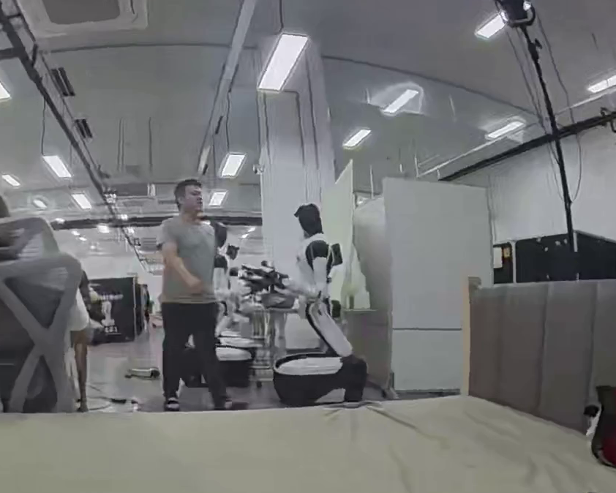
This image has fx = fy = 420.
camera-to-point at (341, 309) distance ... 332 centimeters
nearest pick (the point at (347, 54), the point at (345, 388)) ... The point at (345, 388)
the point at (418, 385) → the point at (235, 112) length ... 540 centimeters
